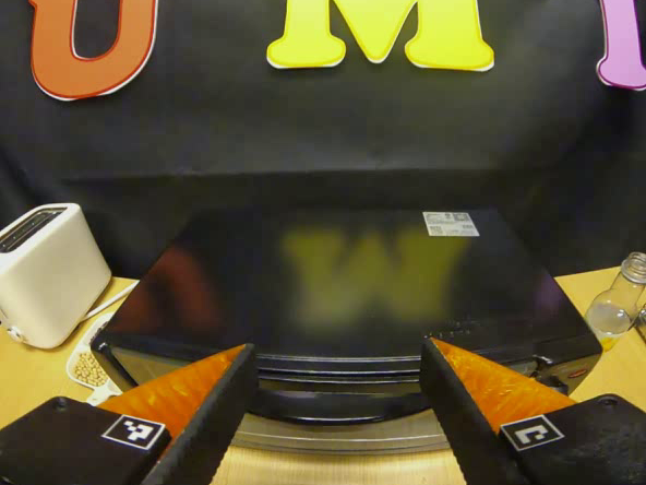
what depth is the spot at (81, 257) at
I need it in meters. About 0.429 meters from the camera.
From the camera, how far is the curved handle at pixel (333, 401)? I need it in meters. Roughly 0.167 meters from the viewpoint.
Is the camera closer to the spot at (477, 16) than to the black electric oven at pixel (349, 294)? no
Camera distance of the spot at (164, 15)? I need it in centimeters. The depth is 35.6 centimeters.
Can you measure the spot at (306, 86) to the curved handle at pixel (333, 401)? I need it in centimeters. Straight line: 40.7 centimeters.
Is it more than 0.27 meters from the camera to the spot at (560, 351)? no
